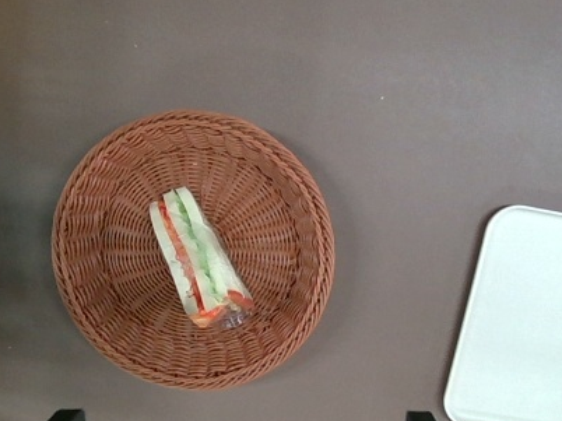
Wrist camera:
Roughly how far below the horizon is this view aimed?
About 83°.
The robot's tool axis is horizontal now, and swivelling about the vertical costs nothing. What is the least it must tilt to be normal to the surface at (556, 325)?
About 90°.
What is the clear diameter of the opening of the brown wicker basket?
About 273 millimeters.
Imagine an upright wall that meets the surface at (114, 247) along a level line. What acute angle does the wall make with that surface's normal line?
About 5°.
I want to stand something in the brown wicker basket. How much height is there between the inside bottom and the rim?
About 43 millimeters.
